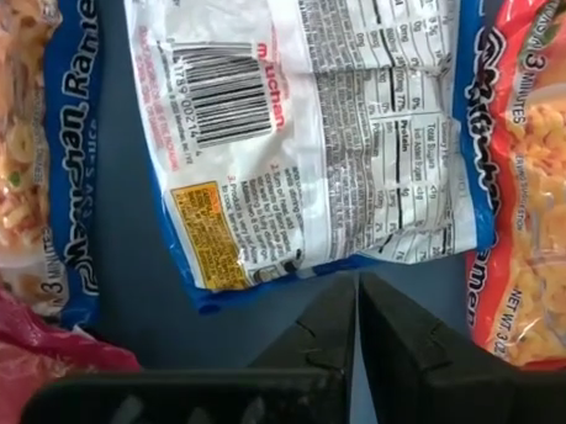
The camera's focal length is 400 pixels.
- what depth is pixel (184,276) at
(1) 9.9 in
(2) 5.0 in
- (2) 5.0 in
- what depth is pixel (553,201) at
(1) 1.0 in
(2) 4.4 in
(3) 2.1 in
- (2) 4.4 in
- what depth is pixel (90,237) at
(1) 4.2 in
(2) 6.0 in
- (2) 6.0 in
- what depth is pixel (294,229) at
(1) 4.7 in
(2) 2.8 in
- (1) 4.7 in
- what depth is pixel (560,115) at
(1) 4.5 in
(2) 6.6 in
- (1) 4.5 in
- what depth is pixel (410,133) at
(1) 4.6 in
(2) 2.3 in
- (1) 4.6 in
